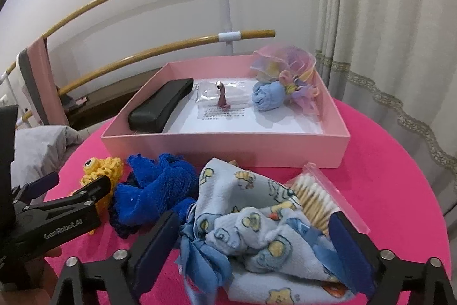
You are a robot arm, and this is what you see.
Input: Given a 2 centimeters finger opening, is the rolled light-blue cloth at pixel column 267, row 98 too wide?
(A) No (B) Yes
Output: (B) Yes
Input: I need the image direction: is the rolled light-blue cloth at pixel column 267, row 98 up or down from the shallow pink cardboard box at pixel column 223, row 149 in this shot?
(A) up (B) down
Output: (A) up
